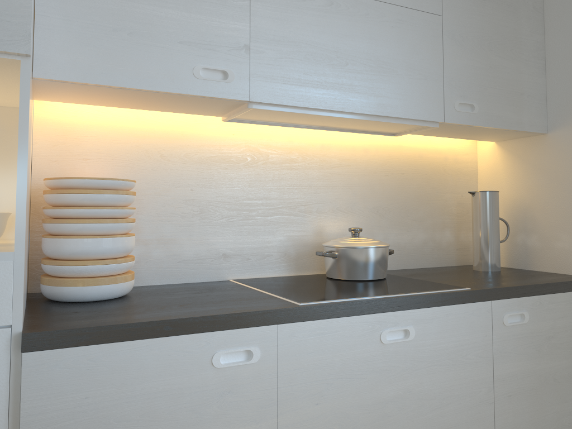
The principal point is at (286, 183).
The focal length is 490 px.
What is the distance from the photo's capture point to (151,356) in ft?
3.81

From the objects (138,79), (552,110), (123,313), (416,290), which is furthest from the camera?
(552,110)

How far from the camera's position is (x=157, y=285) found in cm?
174

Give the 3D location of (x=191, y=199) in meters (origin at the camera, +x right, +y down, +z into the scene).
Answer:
(-0.35, 0.06, 1.83)

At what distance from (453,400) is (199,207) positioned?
1.08m

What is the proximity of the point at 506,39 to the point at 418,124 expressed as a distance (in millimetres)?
613

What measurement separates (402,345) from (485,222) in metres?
0.92

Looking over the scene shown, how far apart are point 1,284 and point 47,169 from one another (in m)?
0.65

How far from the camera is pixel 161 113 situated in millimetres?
1795

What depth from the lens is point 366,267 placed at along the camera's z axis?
182cm

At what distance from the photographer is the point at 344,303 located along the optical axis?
141 cm

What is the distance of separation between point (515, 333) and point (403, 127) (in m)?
0.85

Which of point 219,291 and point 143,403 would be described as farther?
point 219,291

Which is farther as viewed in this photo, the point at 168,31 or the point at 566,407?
the point at 566,407

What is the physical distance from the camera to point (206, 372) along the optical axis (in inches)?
48.0

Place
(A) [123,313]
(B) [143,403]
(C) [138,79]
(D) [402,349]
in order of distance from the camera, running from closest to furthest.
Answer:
1. (B) [143,403]
2. (A) [123,313]
3. (C) [138,79]
4. (D) [402,349]

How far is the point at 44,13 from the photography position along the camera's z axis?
128 cm

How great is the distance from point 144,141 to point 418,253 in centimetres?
132

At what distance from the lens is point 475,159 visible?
8.17ft

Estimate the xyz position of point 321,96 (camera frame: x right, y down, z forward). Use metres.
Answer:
(0.12, -0.29, 1.65)

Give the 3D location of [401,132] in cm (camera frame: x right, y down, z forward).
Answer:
(48, -21, 207)

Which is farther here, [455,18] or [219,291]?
[455,18]

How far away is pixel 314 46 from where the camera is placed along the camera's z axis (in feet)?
5.39
